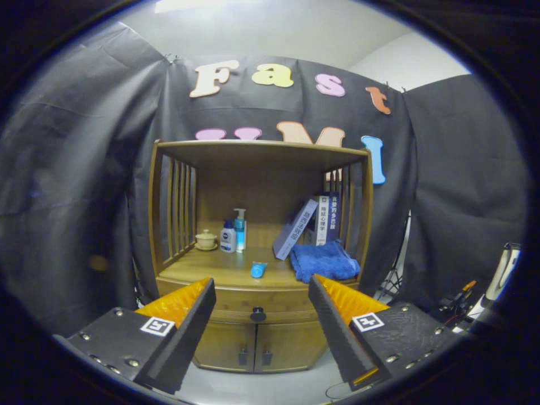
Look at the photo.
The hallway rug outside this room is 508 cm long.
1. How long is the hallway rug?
508 cm
2. Is pixel 153,257 more distant from the camera than 20 cm? Answer in JSON.
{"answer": true}
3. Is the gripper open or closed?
Open
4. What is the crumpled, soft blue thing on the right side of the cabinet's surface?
A blue towel
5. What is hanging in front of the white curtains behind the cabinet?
The curtains are black; colorful letters hang there.
